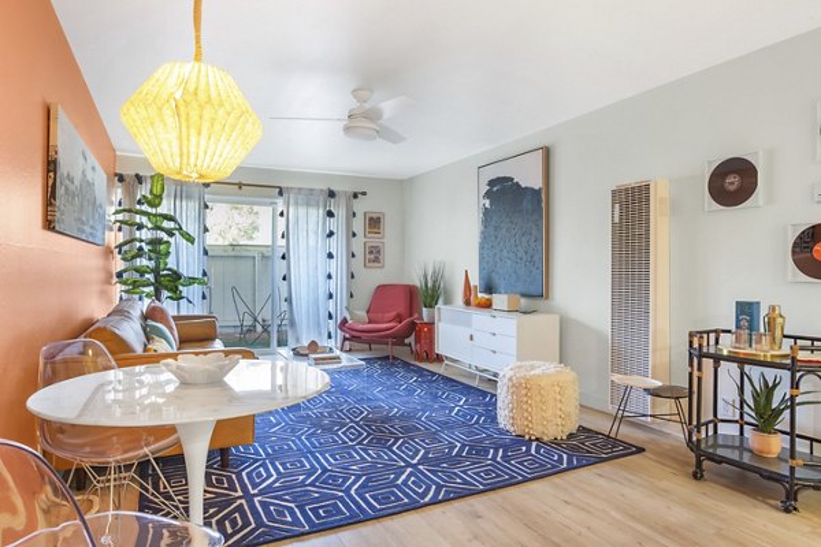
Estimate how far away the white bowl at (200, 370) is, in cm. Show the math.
Edges: (160, 363), (241, 358)
Real size ≈ 27.2 cm
Size in pixels = √((241 − 160)² + (363 − 358)²) = 81 px
Focal length ≈ 500 px
Depth = focal length × real size ÷ size in pixels = 500 × 27.2 ÷ 81 = 167.9 cm
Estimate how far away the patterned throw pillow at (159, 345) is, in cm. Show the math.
Edges: (146, 347), (175, 349)
Real size ≈ 18.3 cm
Size in pixels = √((175 − 146)² + (349 − 347)²) = 29 px
Depth = focal length × real size ÷ size in pixels = 500 × 18.3 ÷ 29 = 315.5 cm
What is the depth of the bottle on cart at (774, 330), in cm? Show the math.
Edges: (774, 304), (774, 350)
Real size ≈ 24.2 cm
Size in pixels = 350 − 304 = 46 px
Depth = focal length × real size ÷ size in pixels = 500 × 24.2 ÷ 46 = 263.0 cm
